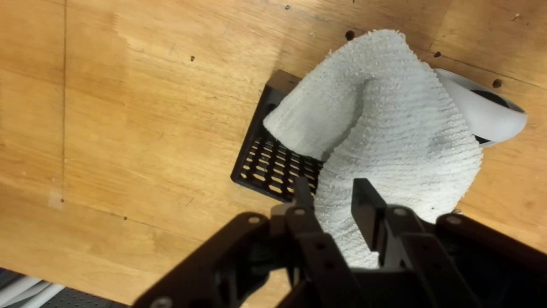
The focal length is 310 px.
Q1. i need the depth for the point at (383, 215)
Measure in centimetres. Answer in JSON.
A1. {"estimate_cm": 13.2}

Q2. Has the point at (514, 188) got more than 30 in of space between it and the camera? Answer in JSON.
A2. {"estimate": false}

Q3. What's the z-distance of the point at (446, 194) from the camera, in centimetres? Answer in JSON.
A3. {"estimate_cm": 21.3}

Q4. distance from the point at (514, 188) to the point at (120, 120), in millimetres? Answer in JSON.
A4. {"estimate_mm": 465}

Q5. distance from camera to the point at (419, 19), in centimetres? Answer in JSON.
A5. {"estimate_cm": 30.9}

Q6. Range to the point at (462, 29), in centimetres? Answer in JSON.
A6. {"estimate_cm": 30.9}

